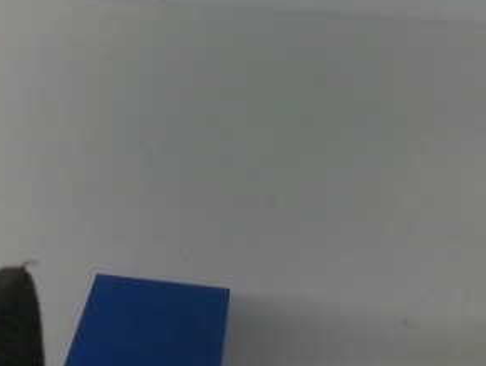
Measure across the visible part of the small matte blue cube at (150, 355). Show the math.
Real size ~ 5.1 cm
Opposite edges: (71, 347), (221, 363)
Size in the image = sqrt((221 - 71)**2 + (363 - 347)**2) = 151 px
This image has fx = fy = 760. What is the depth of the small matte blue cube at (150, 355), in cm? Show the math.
Depth = focal length * real size / size in the image = 760 * 5.1 / 151 = 25.7 cm
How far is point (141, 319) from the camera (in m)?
0.267
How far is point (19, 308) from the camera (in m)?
0.107
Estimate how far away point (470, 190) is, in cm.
43.4
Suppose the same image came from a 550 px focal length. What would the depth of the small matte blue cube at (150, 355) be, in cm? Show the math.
Depth = focal length * real size / size in the image = 550 * 5.1 / 151 = 18.6 cm
